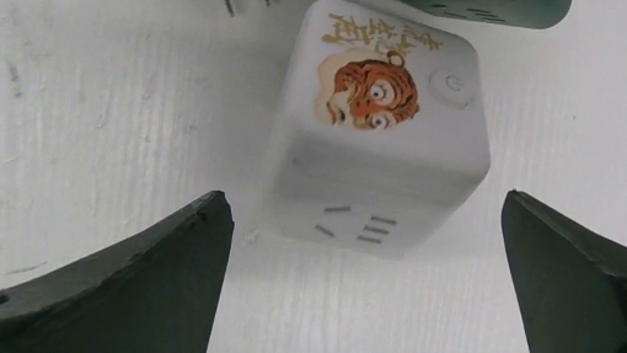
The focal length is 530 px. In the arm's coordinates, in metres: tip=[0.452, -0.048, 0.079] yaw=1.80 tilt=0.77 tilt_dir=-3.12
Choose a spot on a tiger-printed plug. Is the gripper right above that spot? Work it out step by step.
Tiger-printed plug: at (378, 150)
Going straight down, the gripper lands at: (368, 201)
Error right in the image ~ 0.001 m
Error up in the image ~ 0.016 m
Image right, in the arm's axes = (cos(yaw), sin(yaw)) = (cos(1.80), sin(1.80)) = (-0.227, 0.974)
Image up, in the arm's axes = (-sin(yaw), cos(yaw)) = (-0.974, -0.227)
Move = error right * image right + error up * image up = 0.001 * (-0.227, 0.974) + 0.016 * (-0.974, -0.227) = (-0.016, -0.003) m
Goal = tip + move = (0.452, -0.048) + (-0.016, -0.003) = (0.436, -0.051) m
Length of the move = sqrt((-0.016)**2 + (-0.003)**2) = 0.016 m
Lined up (within 0.02 m)? 0.016 < 0.02, so yes
